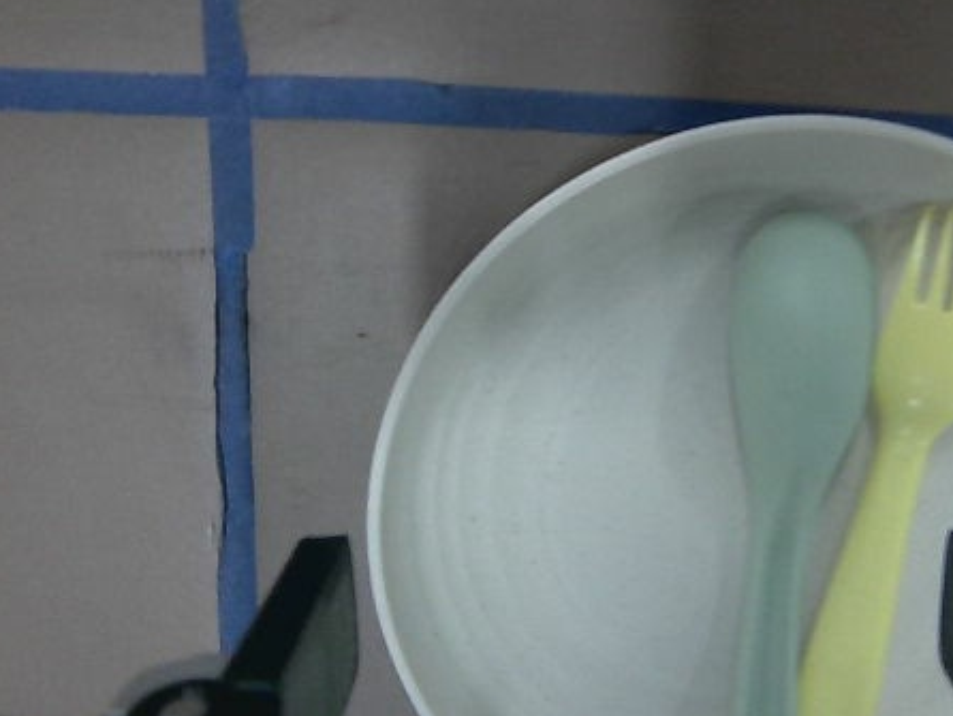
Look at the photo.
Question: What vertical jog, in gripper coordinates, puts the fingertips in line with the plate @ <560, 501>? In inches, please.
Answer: Shift 1.1 in down.

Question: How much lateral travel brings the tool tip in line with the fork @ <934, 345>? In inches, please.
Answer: Around 2.8 in to the right.

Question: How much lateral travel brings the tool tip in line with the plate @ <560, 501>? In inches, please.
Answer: Around 0.7 in to the left.

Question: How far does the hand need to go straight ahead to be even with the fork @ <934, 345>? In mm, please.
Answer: Close to 81 mm.

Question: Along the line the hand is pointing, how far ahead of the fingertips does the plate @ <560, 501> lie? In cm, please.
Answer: Still 9.6 cm.

